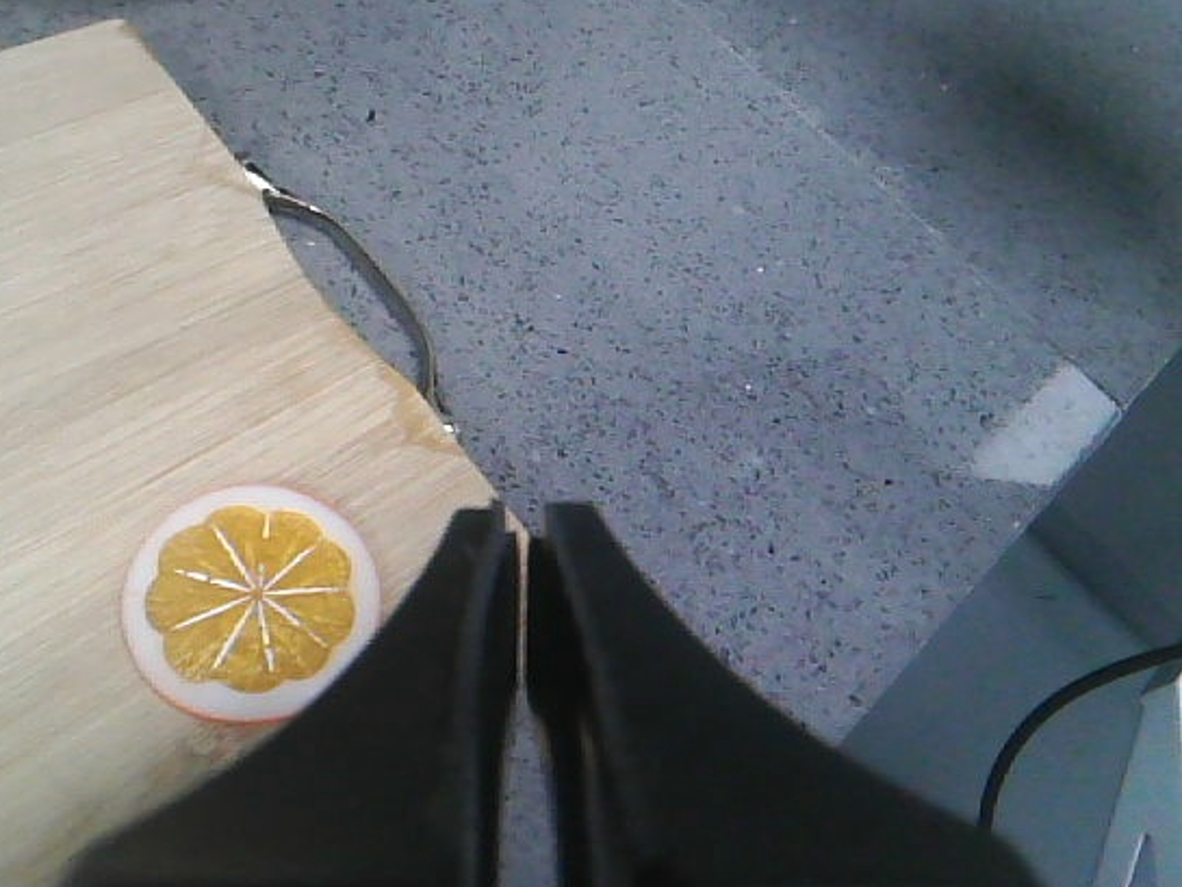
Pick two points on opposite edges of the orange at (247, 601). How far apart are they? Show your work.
Actual size ≈ 5.6 cm
Endpoints: (158, 691), (334, 515)
Size in pixels = sqrt((334 - 158)^2 + (691 - 515)^2) = 249 px
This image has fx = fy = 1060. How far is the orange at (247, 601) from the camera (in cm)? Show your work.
Distance from the camera = focal length * actual size / size in pixels = 1060 * 5.6 / 249 = 23.8 cm
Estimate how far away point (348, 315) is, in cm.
32.1
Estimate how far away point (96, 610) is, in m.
0.25
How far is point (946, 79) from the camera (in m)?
0.47
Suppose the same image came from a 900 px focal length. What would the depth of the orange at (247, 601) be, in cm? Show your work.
Distance from the camera = focal length * actual size / size in pixels = 900 * 5.6 / 249 = 20.2 cm
